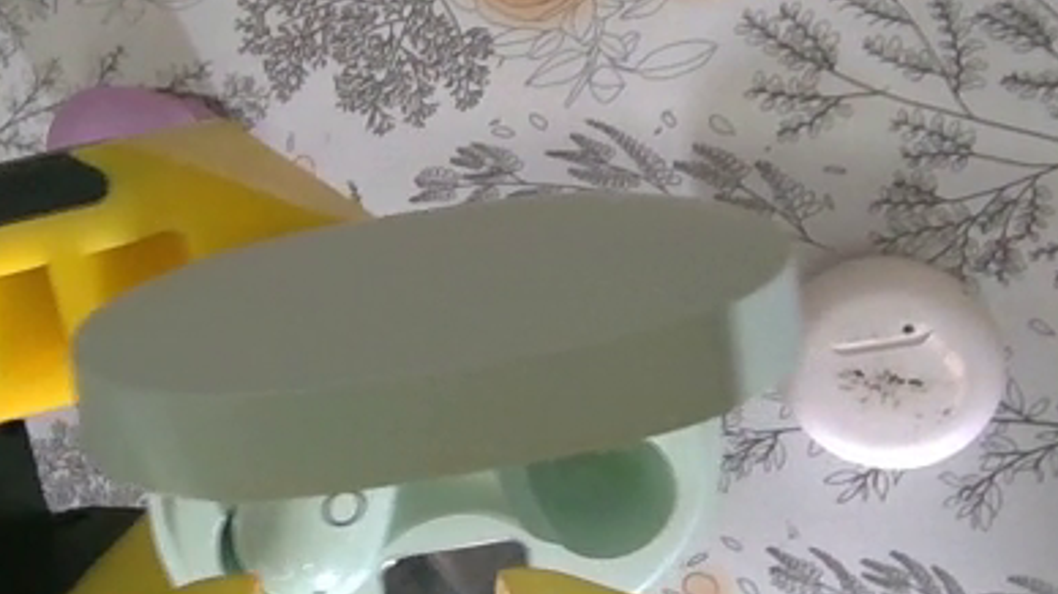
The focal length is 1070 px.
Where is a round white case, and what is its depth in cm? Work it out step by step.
Position in the image: (895, 358)
Opposite edges: (887, 470), (913, 262)
Apparent size = sqrt((913 - 887)^2 + (470 - 262)^2) = 210 px
Actual size: about 4.9 cm
Depth = focal length * actual size / apparent size = 1070 * 4.9 / 210 = 25.0 cm
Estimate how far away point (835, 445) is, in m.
0.25
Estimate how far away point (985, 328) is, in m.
0.24
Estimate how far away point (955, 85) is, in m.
0.25
